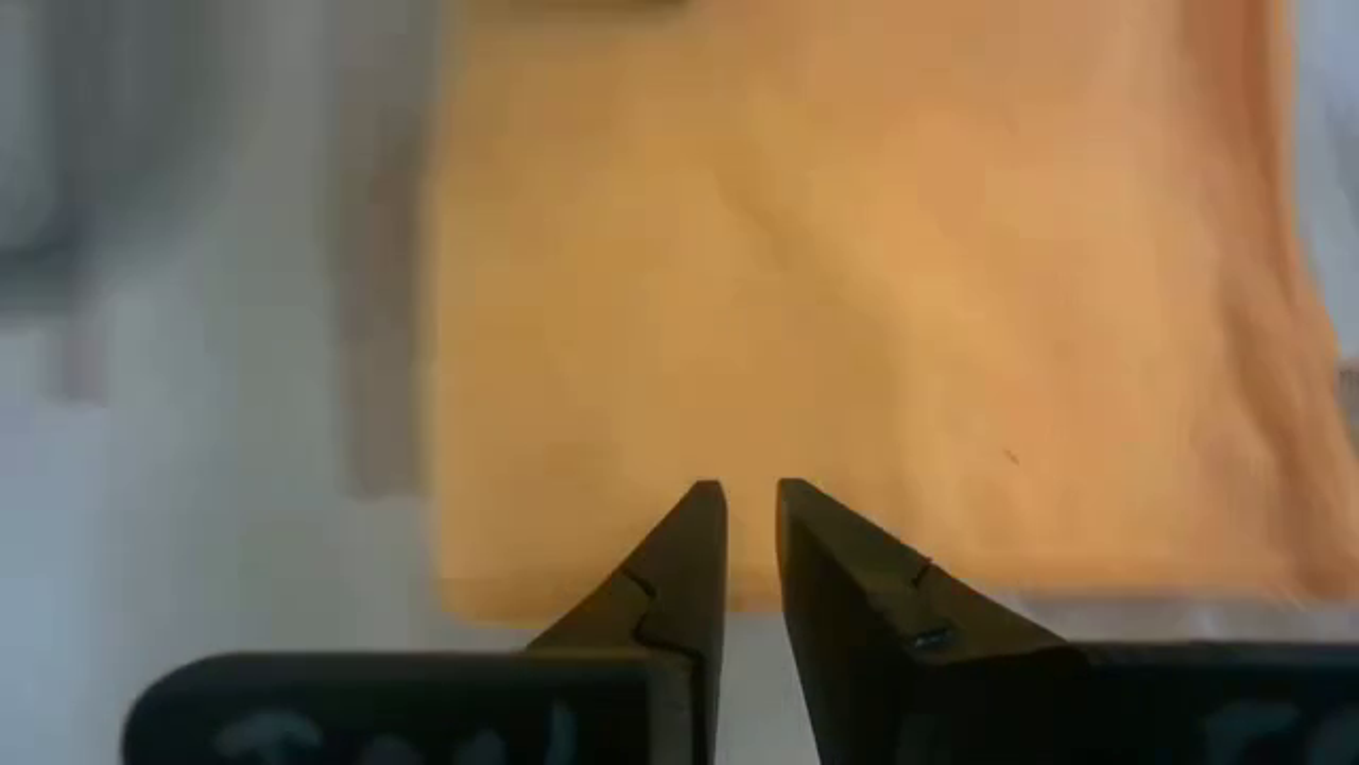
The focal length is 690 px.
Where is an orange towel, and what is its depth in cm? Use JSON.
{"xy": [865, 245], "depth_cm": 14.4}
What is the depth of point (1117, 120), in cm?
15.8
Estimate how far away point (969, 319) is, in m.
0.144
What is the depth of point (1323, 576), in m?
0.142
